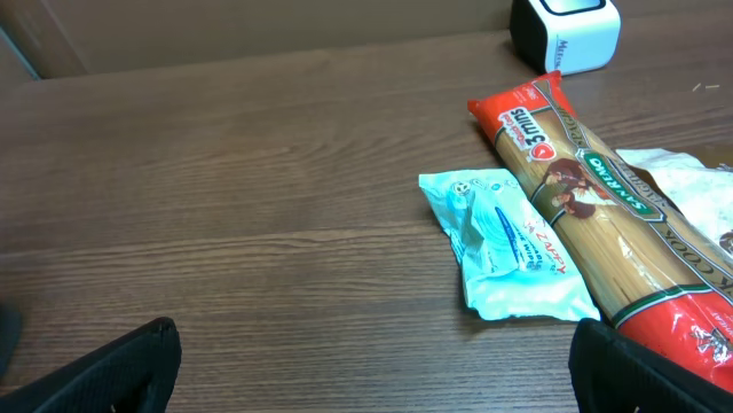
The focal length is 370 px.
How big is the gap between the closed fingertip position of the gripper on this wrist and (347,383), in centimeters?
14.6

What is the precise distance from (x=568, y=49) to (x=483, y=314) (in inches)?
13.95

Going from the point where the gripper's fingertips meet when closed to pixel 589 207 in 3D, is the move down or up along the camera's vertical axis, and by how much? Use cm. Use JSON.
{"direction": "up", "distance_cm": 3.4}

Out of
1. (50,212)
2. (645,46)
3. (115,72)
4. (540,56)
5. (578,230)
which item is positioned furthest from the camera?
(115,72)

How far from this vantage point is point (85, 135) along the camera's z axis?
1.518 ft

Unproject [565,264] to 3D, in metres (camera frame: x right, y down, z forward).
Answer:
(0.125, 0.036, 0.235)

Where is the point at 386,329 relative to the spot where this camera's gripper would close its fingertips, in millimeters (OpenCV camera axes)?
(13, 46, 149)

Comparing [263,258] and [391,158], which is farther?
[391,158]

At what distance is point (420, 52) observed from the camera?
0.536 metres

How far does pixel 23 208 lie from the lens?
371mm

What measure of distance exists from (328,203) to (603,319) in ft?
0.728

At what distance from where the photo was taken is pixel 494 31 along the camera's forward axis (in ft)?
1.842

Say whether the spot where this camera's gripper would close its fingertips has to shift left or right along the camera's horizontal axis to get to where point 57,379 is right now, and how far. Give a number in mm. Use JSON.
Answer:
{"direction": "left", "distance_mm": 53}

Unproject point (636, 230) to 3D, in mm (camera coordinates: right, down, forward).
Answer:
(173, 14, 238)

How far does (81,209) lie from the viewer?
36.1 centimetres

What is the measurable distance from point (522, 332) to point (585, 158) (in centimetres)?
14.6

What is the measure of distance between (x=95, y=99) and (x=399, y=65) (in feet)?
1.448

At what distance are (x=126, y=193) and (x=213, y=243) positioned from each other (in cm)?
13.7

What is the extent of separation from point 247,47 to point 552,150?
1.697 ft

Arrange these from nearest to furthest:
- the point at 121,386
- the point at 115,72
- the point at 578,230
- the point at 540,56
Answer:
the point at 121,386 < the point at 578,230 < the point at 540,56 < the point at 115,72

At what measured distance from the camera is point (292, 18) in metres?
0.579

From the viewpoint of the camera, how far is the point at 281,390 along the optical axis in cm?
22.3

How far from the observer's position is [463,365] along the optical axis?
22.3 cm

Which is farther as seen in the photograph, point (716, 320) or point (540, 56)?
point (540, 56)

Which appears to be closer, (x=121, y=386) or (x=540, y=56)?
(x=121, y=386)

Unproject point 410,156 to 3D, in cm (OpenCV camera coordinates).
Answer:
(4.2, -5.1, 36.8)

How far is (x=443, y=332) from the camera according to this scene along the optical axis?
23.9 centimetres
